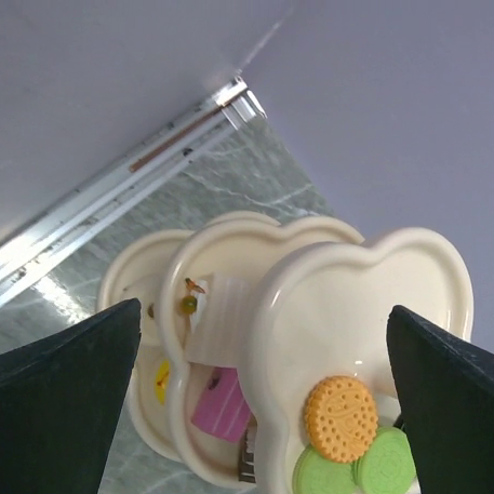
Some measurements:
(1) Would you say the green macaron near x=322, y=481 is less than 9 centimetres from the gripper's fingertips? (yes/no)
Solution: No
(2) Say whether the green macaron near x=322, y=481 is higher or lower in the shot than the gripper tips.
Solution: Lower
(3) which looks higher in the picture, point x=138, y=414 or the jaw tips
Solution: The jaw tips
